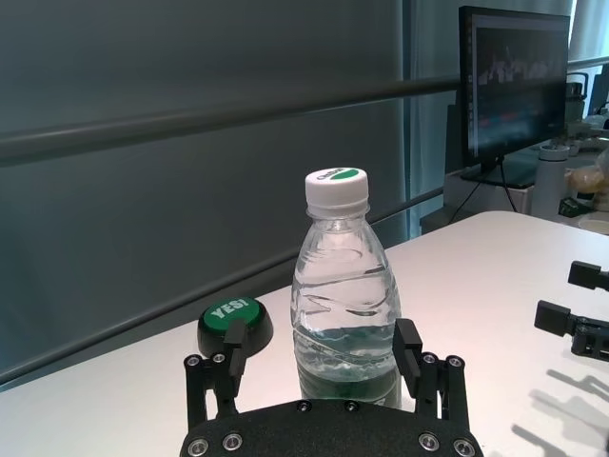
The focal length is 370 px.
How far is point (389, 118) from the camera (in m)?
1.376
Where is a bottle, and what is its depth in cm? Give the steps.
Location: (345, 309)
Edge pixels: (292, 287), (396, 287)
Apparent span = 396 - 292 = 104 px
Physical span: about 5.8 cm
Distance = focal length * physical span / apparent span = 370 * 5.8 / 104 = 20.6 cm
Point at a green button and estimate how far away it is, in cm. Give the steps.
Location: (221, 313)
Edge pixels: (203, 320), (259, 308)
Apparent span = sqrt((259 - 203)^2 + (320 - 308)^2) = 57 px
Physical span: about 6.4 cm
Distance = focal length * physical span / apparent span = 370 * 6.4 / 57 = 41.5 cm
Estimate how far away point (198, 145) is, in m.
0.952
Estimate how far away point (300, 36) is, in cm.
107.2
